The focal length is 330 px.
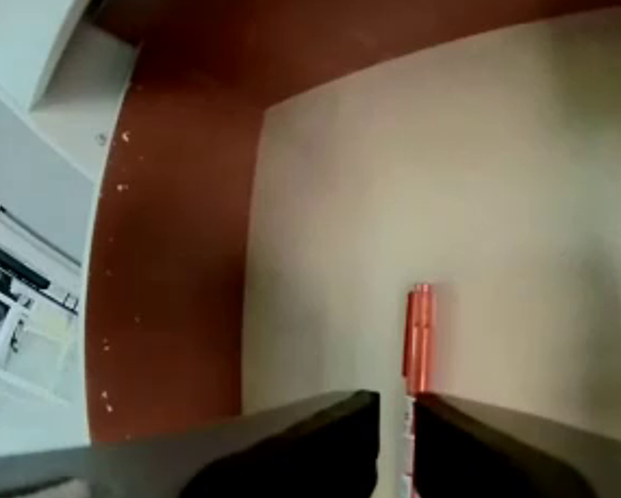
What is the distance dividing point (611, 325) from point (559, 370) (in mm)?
28

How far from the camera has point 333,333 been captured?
17.5 cm

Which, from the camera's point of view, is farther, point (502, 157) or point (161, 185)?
point (161, 185)

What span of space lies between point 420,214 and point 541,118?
7.3 cm

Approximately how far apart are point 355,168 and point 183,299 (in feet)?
0.407

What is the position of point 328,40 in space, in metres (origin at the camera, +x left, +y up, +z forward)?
(-0.005, 0.115, 0.163)

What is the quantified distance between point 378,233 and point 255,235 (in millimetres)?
95

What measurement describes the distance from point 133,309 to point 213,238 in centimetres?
6.4

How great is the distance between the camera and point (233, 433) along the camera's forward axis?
0.077 metres

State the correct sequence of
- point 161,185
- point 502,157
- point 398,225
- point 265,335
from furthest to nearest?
point 265,335, point 161,185, point 398,225, point 502,157

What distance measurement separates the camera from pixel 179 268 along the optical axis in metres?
0.192

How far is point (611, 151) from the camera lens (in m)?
0.093

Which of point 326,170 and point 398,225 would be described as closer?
point 398,225

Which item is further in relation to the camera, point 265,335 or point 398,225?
point 265,335

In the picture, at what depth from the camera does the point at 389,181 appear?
0.533 feet

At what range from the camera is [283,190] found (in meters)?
0.212

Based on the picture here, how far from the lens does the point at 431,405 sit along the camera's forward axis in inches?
3.60

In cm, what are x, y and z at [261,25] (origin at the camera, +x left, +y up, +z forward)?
(3.2, 11.9, 15.8)

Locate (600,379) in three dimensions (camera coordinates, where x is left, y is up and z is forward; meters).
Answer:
(-0.109, -0.054, 0.091)

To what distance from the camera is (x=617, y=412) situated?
3.31 inches

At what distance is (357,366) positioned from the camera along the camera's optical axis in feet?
0.535

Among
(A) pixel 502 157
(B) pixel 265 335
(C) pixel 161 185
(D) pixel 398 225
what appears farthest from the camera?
(B) pixel 265 335

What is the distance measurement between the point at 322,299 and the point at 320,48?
0.465ft
